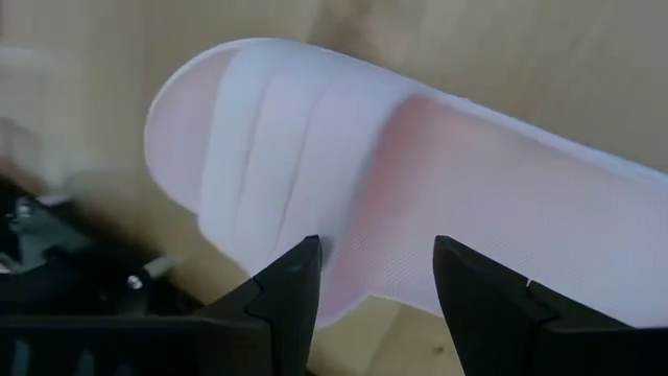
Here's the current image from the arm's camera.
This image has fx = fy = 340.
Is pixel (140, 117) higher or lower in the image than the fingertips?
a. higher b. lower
a. higher
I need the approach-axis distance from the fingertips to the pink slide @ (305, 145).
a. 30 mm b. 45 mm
a. 30 mm
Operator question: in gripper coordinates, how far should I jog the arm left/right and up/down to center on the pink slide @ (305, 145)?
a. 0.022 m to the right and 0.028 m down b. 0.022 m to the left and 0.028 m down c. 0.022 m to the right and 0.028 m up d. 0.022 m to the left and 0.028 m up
d. 0.022 m to the left and 0.028 m up
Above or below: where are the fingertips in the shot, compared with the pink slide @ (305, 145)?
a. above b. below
b. below
